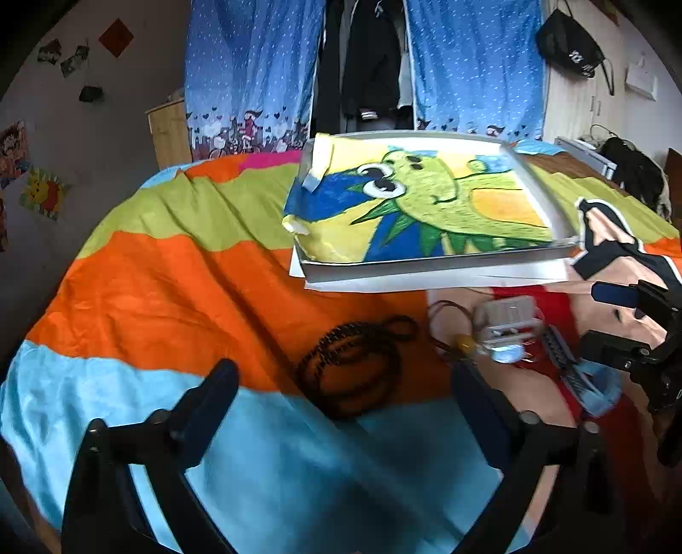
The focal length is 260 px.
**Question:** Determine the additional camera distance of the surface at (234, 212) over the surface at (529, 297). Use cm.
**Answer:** 14.5 cm

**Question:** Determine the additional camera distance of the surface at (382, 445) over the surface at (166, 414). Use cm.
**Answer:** 7.9 cm

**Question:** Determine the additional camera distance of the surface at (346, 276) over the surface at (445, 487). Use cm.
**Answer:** 12.2 cm

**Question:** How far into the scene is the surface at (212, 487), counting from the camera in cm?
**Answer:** 10.3 cm

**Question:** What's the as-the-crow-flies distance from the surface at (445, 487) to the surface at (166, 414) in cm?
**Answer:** 16.0 cm

